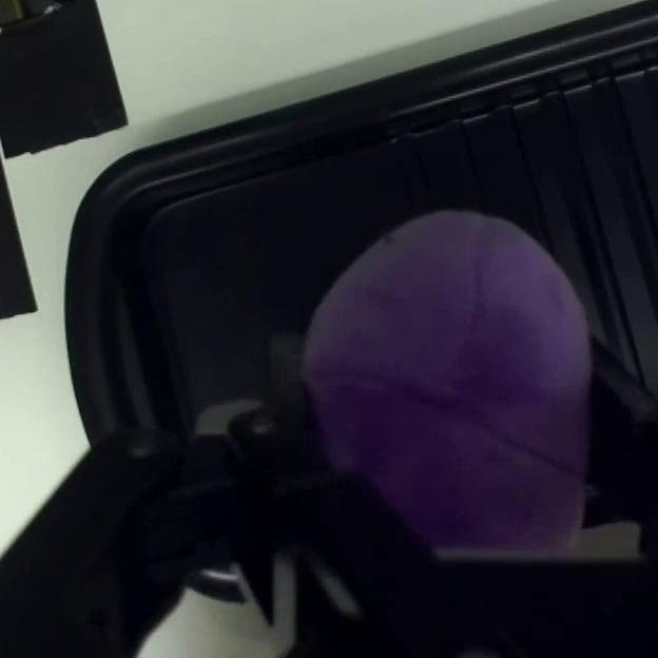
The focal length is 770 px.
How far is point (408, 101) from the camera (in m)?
0.252
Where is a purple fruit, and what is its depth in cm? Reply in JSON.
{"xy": [446, 352], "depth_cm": 14.2}
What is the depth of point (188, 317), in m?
0.284
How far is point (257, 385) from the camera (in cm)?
28.1
